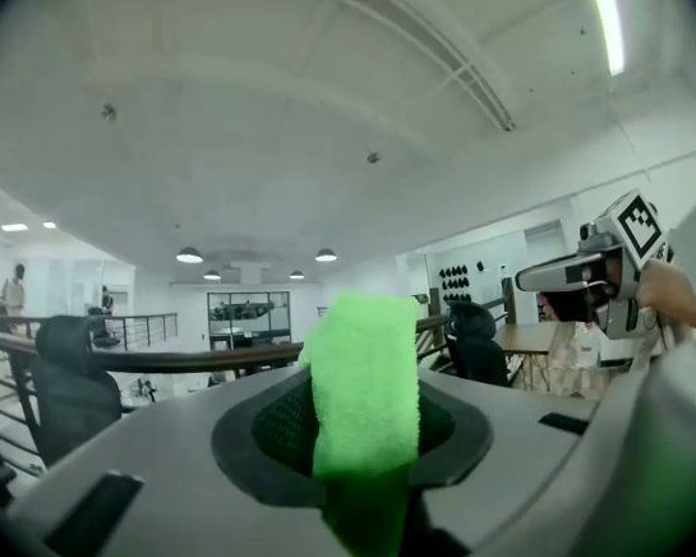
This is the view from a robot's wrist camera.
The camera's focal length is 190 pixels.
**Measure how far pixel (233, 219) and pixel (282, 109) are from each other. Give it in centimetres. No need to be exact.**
340 centimetres

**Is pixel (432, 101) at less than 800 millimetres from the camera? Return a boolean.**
false

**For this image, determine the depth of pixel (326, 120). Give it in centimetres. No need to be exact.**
226 centimetres

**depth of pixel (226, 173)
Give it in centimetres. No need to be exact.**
299 centimetres

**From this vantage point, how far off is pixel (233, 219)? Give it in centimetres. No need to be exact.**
450 centimetres

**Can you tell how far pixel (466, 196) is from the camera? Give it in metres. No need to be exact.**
2.77 metres

